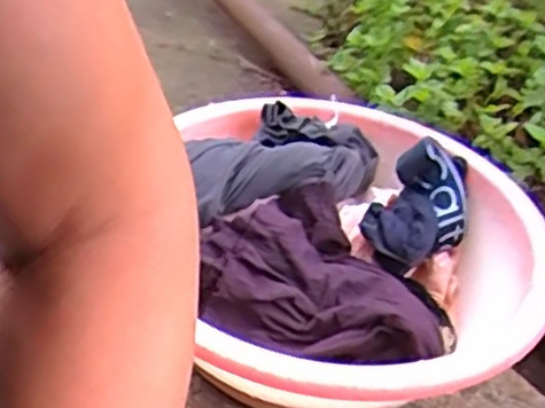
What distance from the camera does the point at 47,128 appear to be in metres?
0.220

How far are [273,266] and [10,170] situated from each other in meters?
0.371

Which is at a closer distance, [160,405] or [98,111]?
[98,111]

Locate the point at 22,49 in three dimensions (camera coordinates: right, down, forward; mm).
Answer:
(-65, -40, 198)

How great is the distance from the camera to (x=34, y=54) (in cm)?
20.1

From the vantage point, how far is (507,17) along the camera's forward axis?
0.838 m

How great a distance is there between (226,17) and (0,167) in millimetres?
986

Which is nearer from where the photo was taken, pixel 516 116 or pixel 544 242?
pixel 544 242

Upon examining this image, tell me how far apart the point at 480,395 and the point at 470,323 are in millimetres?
61

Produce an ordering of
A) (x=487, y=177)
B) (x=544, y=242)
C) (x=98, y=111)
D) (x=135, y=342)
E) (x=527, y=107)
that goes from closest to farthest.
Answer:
(x=98, y=111) < (x=135, y=342) < (x=544, y=242) < (x=487, y=177) < (x=527, y=107)

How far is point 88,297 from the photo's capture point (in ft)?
0.831

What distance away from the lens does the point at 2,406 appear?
26.0 cm

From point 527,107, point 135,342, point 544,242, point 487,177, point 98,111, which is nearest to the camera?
point 98,111

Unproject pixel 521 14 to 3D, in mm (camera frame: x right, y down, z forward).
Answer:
(264, -201, 830)

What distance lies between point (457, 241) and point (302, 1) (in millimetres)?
707

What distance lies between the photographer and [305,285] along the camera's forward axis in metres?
0.581

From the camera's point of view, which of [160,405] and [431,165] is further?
[431,165]

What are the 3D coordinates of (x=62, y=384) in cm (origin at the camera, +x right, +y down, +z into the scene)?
(-6.8, 5.9, 24.8)

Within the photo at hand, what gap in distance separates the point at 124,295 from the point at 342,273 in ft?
1.177

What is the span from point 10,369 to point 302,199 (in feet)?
1.309

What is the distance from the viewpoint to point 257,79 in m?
1.115

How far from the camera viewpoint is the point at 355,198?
0.699m

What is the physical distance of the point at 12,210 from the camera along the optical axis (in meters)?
0.245
